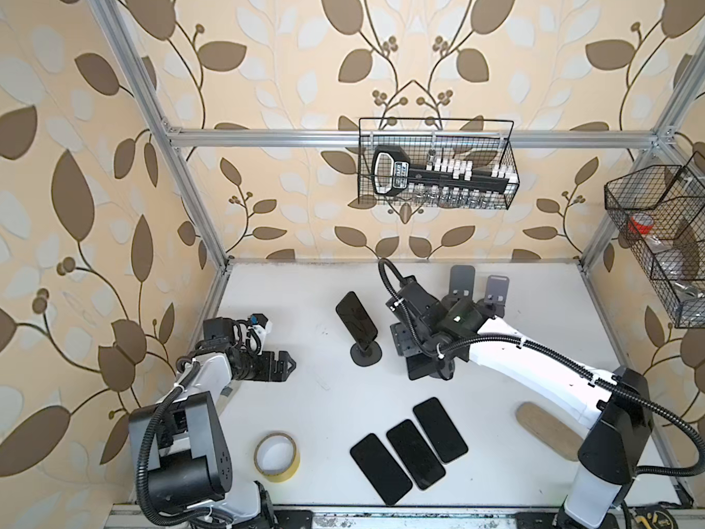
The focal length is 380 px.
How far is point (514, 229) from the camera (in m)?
1.174
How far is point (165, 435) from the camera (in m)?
0.487
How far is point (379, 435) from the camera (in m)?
0.879
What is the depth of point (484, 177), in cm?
83.7
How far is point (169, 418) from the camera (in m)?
0.485
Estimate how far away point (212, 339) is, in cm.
73.5
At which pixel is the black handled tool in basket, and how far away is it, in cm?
(393, 172), 85.6 cm
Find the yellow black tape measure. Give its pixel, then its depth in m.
(662, 525), 0.736 m
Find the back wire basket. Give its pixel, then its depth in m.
(466, 163), 0.825 m
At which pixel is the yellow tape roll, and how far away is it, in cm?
(278, 478), 83.0 cm
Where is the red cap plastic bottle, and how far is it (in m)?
(641, 223), 0.891 m
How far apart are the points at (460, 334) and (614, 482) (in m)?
0.269
